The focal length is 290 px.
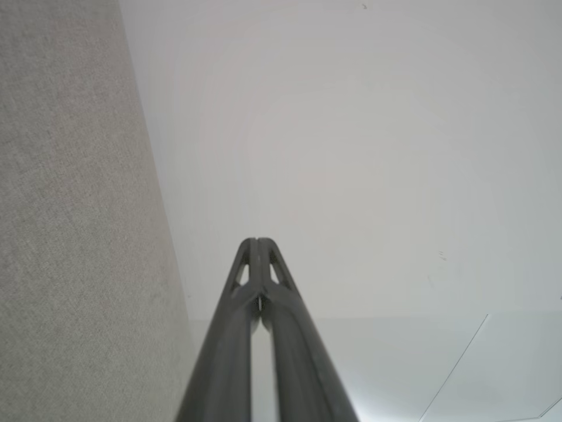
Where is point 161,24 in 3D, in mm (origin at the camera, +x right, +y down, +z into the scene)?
(-195, -306, 440)

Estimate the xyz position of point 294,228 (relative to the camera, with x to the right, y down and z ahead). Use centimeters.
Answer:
(3.0, 3.8, 65.0)

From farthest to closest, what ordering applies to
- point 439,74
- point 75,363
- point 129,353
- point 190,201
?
point 190,201
point 439,74
point 129,353
point 75,363

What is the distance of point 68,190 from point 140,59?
14.77 inches

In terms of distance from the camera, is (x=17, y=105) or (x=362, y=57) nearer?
(x=17, y=105)

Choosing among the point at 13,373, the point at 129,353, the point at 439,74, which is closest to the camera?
the point at 13,373

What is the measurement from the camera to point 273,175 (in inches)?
23.16

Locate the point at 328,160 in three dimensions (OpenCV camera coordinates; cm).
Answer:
(9.2, -9.8, 56.4)

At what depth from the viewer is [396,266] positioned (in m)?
0.685

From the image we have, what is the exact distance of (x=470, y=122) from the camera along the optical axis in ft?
1.646

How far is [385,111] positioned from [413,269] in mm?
378

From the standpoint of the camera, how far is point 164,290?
0.390 metres

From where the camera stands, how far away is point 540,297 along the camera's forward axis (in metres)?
0.734

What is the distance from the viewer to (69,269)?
0.196 m

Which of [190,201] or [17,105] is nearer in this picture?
[17,105]

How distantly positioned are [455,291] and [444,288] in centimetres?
2.8

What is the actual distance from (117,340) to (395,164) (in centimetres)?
51.5

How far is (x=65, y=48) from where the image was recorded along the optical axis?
0.631 feet

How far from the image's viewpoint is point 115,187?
26.2 centimetres

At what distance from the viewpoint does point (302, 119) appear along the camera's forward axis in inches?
20.75

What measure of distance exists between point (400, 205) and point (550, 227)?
12.97 inches

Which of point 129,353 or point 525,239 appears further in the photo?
point 525,239

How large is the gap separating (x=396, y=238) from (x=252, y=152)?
0.359 meters
